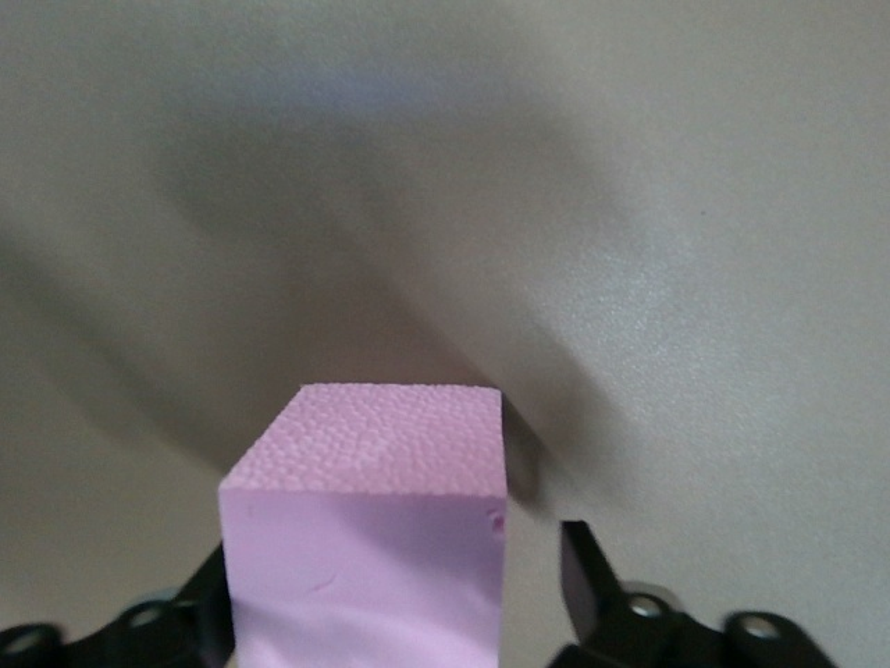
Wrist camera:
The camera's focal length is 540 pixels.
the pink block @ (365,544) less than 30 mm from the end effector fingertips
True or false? false
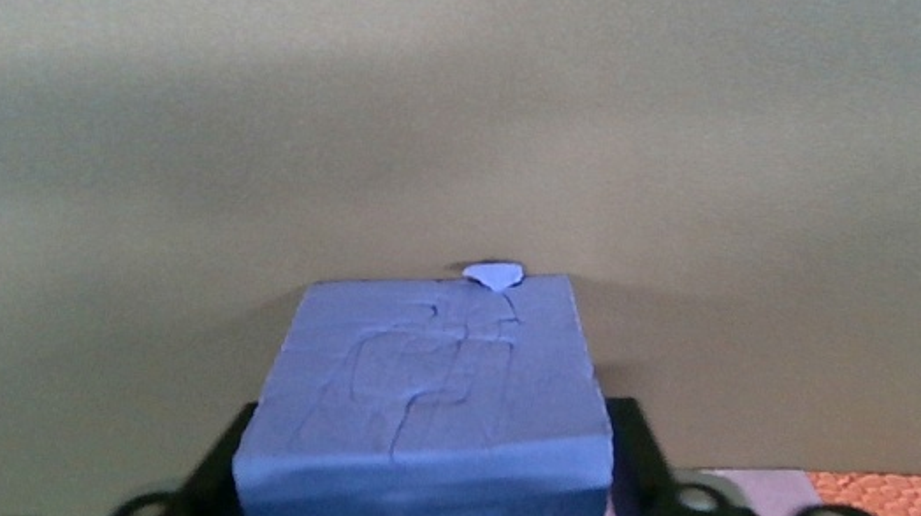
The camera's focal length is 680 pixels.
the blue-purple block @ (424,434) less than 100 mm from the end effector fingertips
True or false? true
